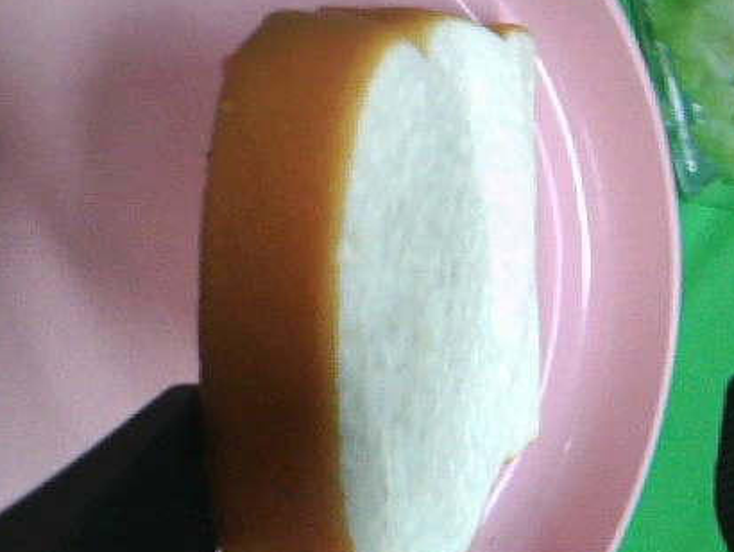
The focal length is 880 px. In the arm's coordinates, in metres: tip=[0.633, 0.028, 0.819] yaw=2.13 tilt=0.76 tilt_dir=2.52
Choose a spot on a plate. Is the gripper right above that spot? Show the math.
Plate: at (70, 20)
Going straight down, the gripper lands at: (190, 327)
Gap right in the image ≈ -0.023 m
Gap up in the image ≈ 0.061 m
Image right, in the arm's axes = (cos(yaw), sin(yaw)) = (cos(2.13), sin(2.13)) = (-0.531, 0.848)
Image up, in the arm's axes = (-sin(yaw), cos(yaw)) = (-0.848, -0.531)
Move = gap right × image right + gap up × image up = -0.023 × (-0.531, 0.848) + 0.061 × (-0.848, -0.531) = (-0.040, -0.052) m
Goal = tip + move = (0.633, 0.028) + (-0.040, -0.052) = (0.593, -0.024) m
Length of the move = √((-0.040)² + (-0.052)²) = 0.066 m
Lined up (within 0.02 m)? 0.066 ≥ 0.02, so no
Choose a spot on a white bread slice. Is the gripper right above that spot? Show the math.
White bread slice: at (369, 307)
Going straight down, the gripper lands at: (190, 327)
Gap right in the image ≈ -0.017 m (as if seen from straight overhead; perspective puts the point's pixel right of the landing spot)
Gap up in the image ≈ 0.021 m
Image right, in the arm's axes = (cos(yaw), sin(yaw)) = (cos(2.13), sin(2.13)) = (-0.531, 0.848)
Image up, in the arm's axes = (-sin(yaw), cos(yaw)) = (-0.848, -0.531)
Move = gap right × image right + gap up × image up = -0.017 × (-0.531, 0.848) + 0.021 × (-0.848, -0.531) = (-0.009, -0.026) m
Goal = tip + move = (0.633, 0.028) + (-0.009, -0.026) = (0.624, 0.002) m
Length of the move = √((-0.009)² + (-0.026)²) = 0.028 m
Lined up (within 0.02 m)? 0.028 ≥ 0.02, so no
